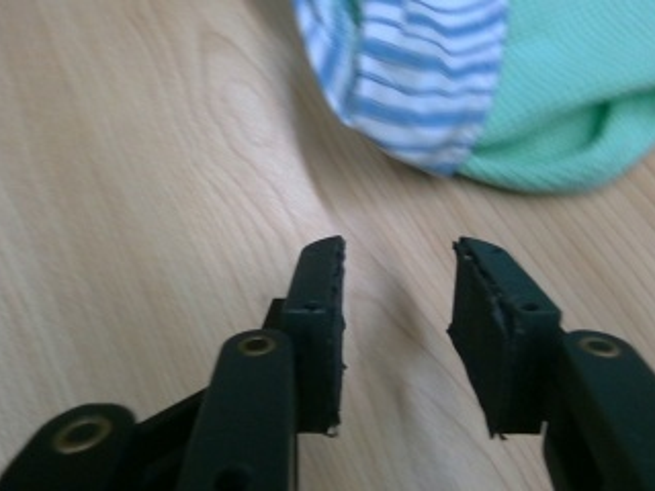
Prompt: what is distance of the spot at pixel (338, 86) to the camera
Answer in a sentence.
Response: The estimated depth of the spot at pixel (338, 86) from the camera is 0.130m.

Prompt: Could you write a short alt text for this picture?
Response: An open black gripper points toward a bundle of fabric on a wood-grain surface.

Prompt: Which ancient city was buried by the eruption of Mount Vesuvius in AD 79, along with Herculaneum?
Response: Pompeii

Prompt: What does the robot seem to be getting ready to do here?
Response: Possibly pick up or fold the fabric

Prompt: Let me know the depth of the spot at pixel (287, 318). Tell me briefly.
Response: The camera depth at the spot at pixel (287, 318) is 0.074m.

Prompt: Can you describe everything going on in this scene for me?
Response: Two black gripper fingers reach in from the bottom of the view, held apart with nothing between them. Beyond them, at the top right, lies some green textured fabric with a blue and white striped section. It all sits over a pale wood-grain surface, and the picture is a little blurry.

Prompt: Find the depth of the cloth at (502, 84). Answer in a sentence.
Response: From the viewpoint of this photo, the cloth at (502, 84) is 0.145m away.

